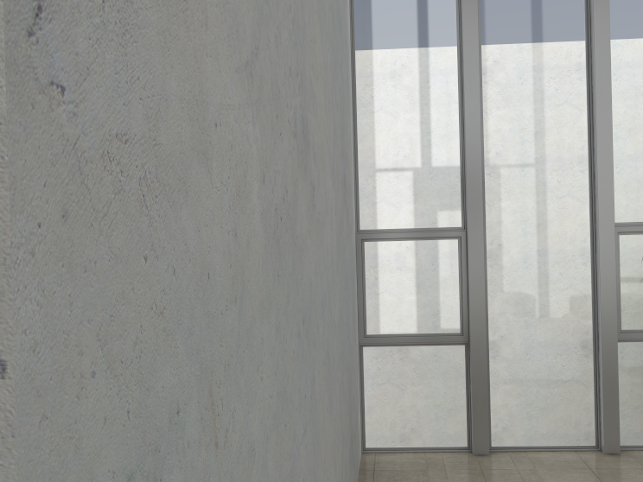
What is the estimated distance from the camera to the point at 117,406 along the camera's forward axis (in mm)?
725

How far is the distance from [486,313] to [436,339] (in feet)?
1.32

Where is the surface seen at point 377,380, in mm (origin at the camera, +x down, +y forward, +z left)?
(1023, 5596, -409)

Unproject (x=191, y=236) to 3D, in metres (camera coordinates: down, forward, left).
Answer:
(-0.01, 1.01, 0.17)

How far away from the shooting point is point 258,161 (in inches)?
60.5

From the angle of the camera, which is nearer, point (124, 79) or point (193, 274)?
point (124, 79)

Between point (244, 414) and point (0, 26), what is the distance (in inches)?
35.7

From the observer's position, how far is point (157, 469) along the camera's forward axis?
838mm

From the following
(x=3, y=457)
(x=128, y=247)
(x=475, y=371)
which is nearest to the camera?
(x=3, y=457)

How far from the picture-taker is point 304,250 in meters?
2.29

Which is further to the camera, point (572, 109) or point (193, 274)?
point (572, 109)

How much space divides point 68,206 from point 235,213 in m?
0.67

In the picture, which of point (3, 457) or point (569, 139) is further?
point (569, 139)

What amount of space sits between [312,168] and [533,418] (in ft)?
11.9

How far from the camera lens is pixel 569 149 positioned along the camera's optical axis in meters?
5.47

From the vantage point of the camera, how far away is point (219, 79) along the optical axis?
1.20 meters

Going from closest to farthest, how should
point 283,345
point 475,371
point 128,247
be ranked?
point 128,247 < point 283,345 < point 475,371

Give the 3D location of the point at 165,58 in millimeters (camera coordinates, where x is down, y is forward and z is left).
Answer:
(-216, 913, 184)

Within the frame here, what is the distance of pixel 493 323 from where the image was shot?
552cm

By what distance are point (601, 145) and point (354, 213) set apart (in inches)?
70.7

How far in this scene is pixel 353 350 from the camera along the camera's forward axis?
490cm

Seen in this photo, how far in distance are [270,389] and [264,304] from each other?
7.2 inches

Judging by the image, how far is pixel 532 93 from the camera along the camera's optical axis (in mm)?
5492
